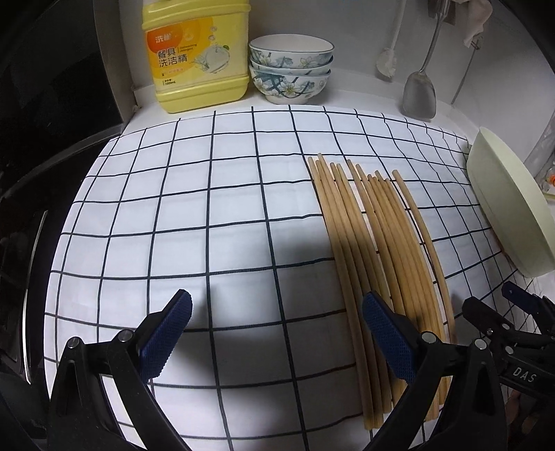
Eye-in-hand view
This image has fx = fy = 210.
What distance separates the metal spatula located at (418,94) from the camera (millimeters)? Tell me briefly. It's 262 mm away.
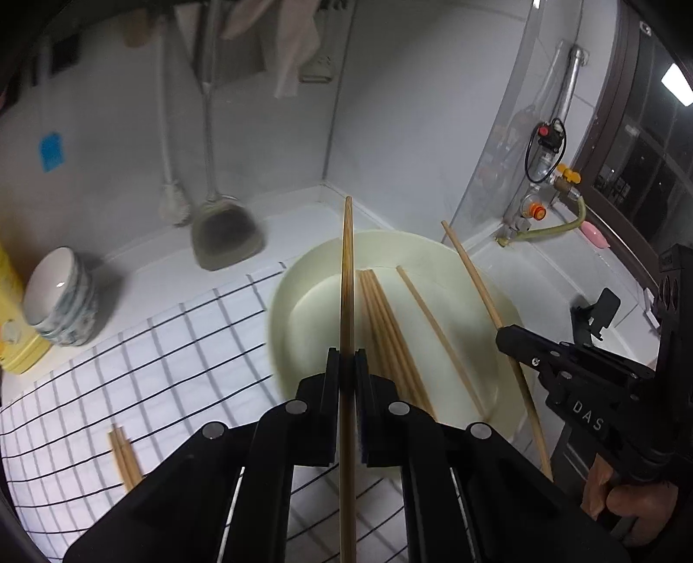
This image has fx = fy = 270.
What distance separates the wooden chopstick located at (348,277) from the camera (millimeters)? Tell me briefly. It's 171 mm away.
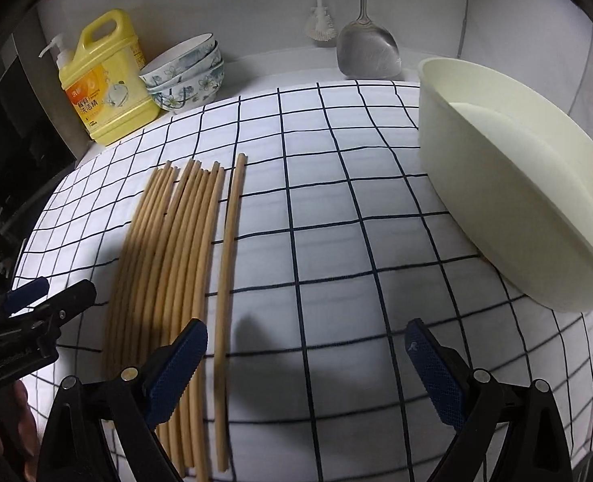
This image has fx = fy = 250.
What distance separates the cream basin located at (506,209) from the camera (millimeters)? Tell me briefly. It's 92 mm away.
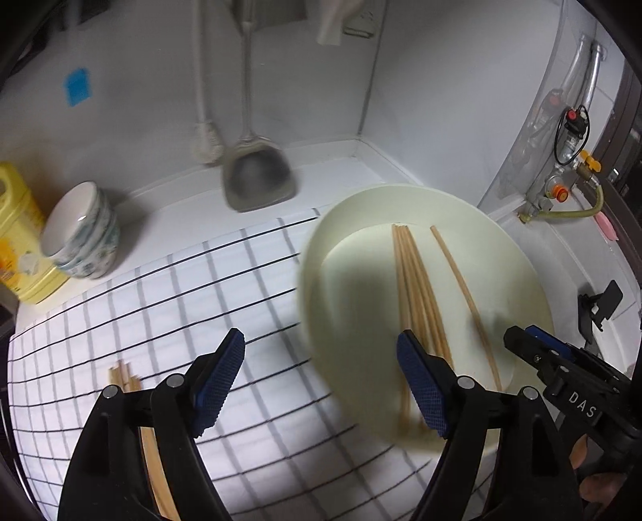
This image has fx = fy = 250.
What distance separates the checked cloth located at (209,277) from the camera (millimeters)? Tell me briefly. It's 253 mm away.
